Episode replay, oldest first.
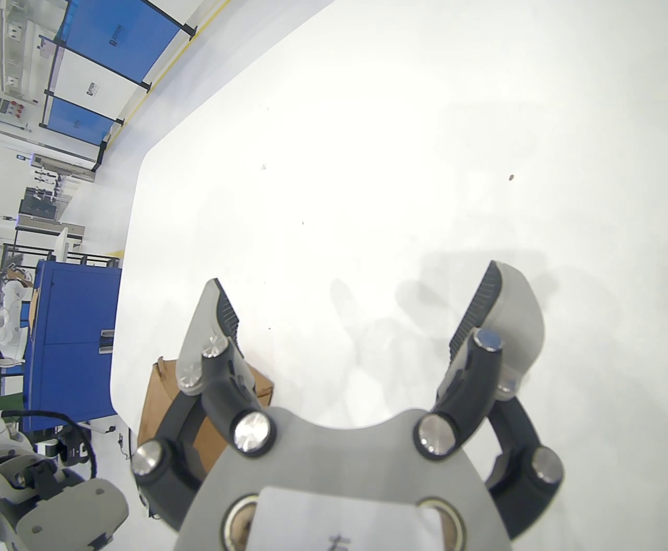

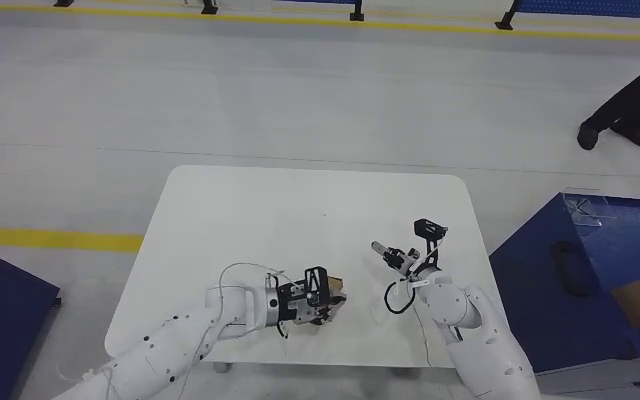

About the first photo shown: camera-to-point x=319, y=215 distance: 23.7 centimeters.
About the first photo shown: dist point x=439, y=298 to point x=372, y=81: 20.0 centimeters.
